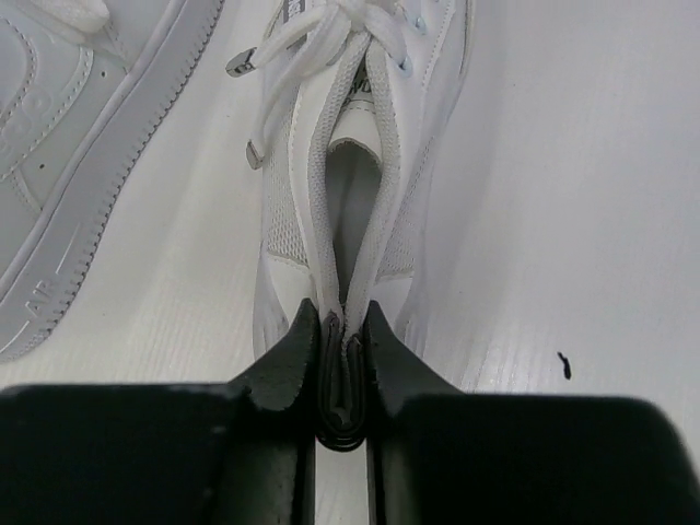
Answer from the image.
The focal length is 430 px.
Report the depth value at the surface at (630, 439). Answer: 1.2in.
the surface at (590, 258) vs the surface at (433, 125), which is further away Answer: The surface at (590, 258).
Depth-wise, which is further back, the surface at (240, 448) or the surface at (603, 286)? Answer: The surface at (603, 286).
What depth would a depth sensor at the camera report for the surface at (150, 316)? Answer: 7.5in.
